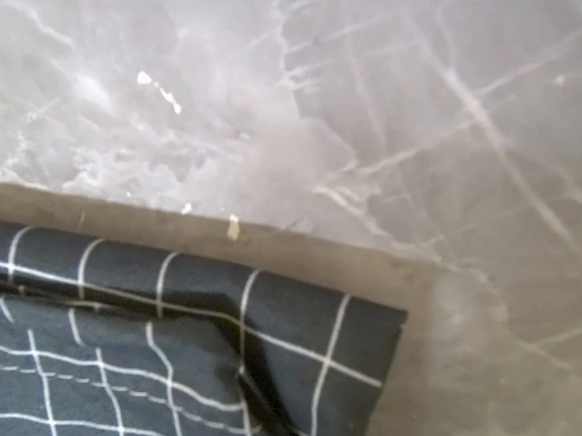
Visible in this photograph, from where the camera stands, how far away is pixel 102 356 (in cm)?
9.1

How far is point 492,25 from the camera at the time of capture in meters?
0.083

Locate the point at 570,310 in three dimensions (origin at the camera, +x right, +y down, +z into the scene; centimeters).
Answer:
(4.8, 1.5, 8.0)

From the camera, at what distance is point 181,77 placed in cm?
9.6

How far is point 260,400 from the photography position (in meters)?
0.084

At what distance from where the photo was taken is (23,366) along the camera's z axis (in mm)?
97

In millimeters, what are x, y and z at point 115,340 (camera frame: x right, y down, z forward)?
(-36, 24, 89)

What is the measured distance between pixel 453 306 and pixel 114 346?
2.66 inches

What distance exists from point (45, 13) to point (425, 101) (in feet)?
0.277

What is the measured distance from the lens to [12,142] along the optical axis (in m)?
0.107

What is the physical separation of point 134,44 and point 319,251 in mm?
57

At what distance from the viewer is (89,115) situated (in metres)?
0.102

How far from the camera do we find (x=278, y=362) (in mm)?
82

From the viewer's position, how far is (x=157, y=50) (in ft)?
0.320

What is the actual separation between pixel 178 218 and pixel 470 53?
0.063m

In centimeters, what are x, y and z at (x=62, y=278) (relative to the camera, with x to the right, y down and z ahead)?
(-4.8, 1.2, 9.2)
